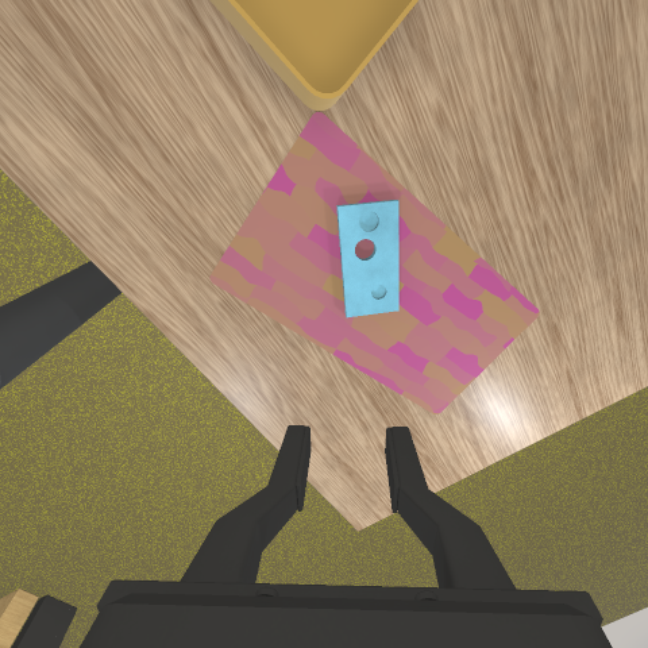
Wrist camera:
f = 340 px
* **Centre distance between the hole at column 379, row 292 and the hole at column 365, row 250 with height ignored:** 6.3 centimeters
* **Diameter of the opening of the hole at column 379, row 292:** 2.2 centimeters
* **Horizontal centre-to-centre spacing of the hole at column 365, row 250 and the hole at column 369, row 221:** 3.6 centimeters
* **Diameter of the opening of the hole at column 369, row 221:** 2.5 centimeters
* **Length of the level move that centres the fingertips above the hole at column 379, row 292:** 11.4 centimeters
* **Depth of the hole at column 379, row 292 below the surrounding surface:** 0.6 centimeters
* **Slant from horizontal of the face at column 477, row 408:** 0 deg
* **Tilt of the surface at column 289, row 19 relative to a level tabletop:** 0 deg
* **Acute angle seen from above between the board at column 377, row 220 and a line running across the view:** 84 deg
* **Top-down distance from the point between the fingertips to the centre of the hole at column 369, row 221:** 8.4 centimeters
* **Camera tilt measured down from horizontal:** 64 deg
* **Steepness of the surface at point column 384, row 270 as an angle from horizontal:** 0 deg
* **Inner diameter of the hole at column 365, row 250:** 2.8 centimeters
